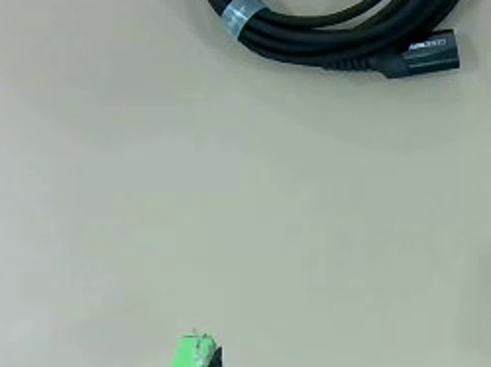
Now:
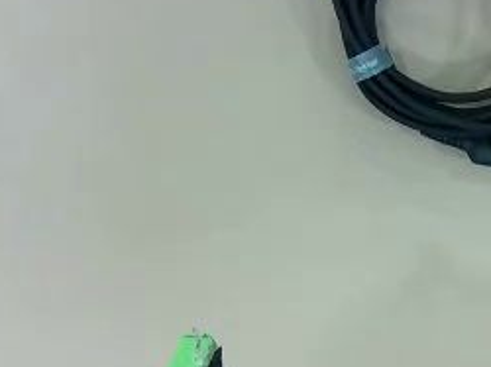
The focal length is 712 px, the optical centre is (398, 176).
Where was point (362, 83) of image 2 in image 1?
[240, 36]
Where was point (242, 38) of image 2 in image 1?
[127, 43]
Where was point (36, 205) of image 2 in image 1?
out of view
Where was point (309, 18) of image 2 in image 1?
[183, 1]
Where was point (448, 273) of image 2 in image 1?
[411, 210]
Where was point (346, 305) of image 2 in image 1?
[309, 277]
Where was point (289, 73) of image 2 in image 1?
[179, 59]
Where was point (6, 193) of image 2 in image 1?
out of view
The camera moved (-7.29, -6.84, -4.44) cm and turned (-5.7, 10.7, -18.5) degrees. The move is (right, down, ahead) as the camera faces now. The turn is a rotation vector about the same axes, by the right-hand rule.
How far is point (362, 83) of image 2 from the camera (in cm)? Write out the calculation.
In image 1: (240, 36)
Lens distortion: small
Corrected for the turn = (240, 36) rotated by (5.7, -10.7, 18.5) degrees = (159, -118)
Shift in x = 159 - 362 = -203 px
Pixels from centre = 159 - 398 = -239 px
Depth = (focal length * move right - pixels from centre * move ahead) / shift = (712 * (-7.29) - (-239) * (-4.44)) / (-203) = (-5190.48 - 1061.16) / (-203) = -6251.64 / (-203) = 30.8 cm
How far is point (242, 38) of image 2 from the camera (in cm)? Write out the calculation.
In image 1: (127, 43)
Lens distortion: too large to triangulate
Depth by eye ≈ 30.6 cm
